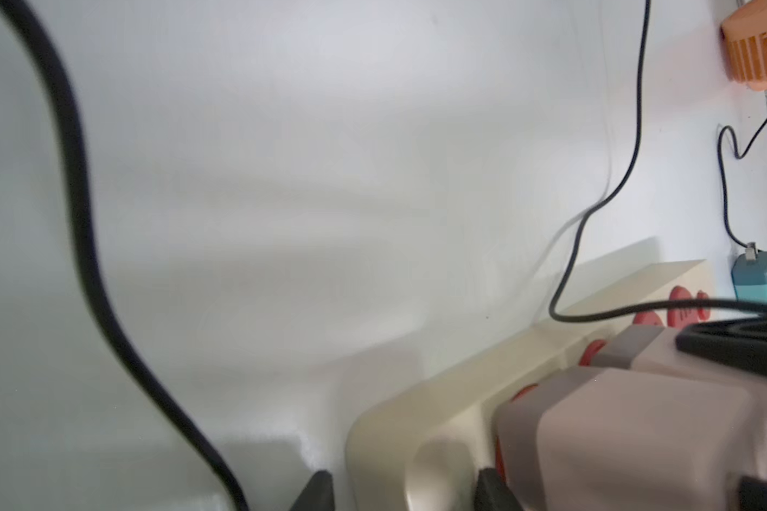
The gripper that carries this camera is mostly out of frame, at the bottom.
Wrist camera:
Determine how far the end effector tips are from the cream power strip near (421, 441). Roughly 1.9 centimetres
